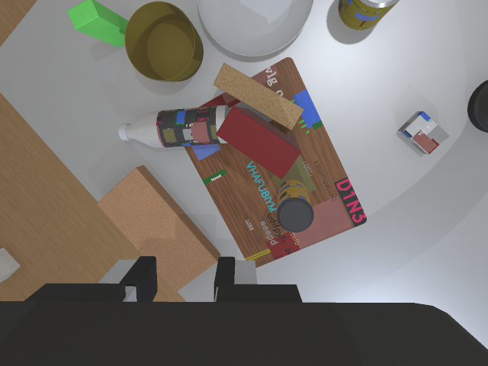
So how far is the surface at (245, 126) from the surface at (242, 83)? 10.2 centimeters
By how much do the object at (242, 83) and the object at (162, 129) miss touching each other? 1.8 centimeters
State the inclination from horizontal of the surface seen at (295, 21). 28 degrees
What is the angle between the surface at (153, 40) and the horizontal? 1 degree
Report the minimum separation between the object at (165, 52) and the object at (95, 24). 1.6 centimeters
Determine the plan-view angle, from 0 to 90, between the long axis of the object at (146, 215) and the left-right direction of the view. 50 degrees
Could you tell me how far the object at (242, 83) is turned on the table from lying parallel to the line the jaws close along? 29 degrees
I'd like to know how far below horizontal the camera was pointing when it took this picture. 75 degrees
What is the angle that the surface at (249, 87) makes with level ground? 0 degrees
